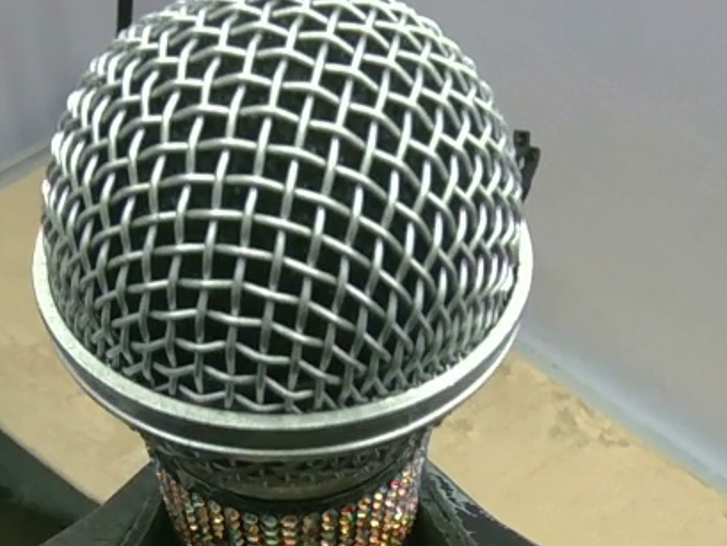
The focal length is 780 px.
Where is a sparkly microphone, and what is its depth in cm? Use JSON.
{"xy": [281, 258], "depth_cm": 6.8}
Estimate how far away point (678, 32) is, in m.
0.506
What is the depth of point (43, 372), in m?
0.579
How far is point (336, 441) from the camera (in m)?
0.076
